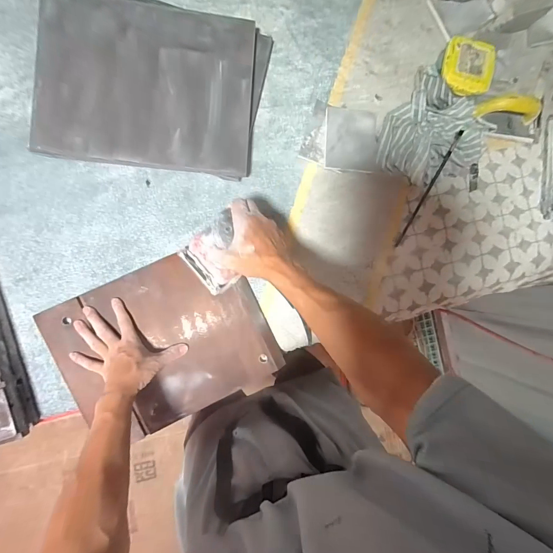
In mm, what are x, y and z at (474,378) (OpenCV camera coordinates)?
(883, 456, 1338)

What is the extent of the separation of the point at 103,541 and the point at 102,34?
748mm

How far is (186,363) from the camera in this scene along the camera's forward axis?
57.8cm

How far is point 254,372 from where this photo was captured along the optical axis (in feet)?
1.938

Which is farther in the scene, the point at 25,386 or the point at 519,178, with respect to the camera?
the point at 519,178

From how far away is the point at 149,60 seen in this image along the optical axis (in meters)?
0.542

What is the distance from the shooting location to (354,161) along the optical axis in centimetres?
60.3

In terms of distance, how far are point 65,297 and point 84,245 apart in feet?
0.340

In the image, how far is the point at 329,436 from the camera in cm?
45.0

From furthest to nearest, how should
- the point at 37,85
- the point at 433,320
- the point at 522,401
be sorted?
the point at 433,320 > the point at 522,401 > the point at 37,85

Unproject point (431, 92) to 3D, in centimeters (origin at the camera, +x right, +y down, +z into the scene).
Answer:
(31.2, -37.0, 60.3)

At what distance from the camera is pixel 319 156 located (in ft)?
1.975

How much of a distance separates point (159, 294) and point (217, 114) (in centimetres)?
35.3

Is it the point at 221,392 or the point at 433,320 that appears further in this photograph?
the point at 433,320

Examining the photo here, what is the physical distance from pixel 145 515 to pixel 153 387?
114.6 cm

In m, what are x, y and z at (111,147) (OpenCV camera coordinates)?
(-0.294, -0.230, 0.538)

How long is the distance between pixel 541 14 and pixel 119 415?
3.661ft

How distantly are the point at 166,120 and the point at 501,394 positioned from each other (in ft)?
4.987

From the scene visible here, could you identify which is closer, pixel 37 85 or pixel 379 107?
pixel 37 85

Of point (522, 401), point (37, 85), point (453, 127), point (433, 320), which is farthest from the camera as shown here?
point (433, 320)

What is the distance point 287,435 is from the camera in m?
0.453

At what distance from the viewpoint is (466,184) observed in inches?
25.64

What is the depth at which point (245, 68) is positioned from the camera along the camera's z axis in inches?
22.14
